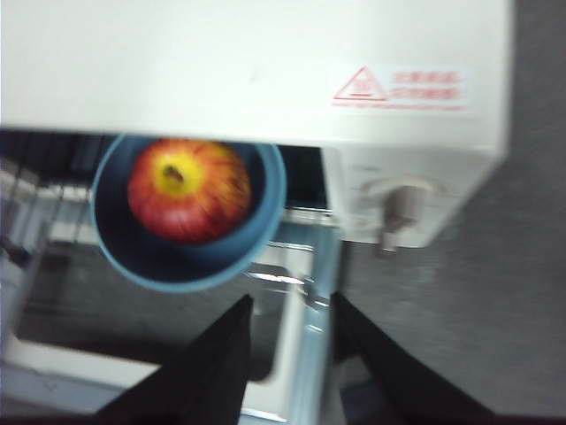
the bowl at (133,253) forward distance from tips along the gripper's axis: 4.6 inches.
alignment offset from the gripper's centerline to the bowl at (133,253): Left 3.9 inches / down 1.7 inches.
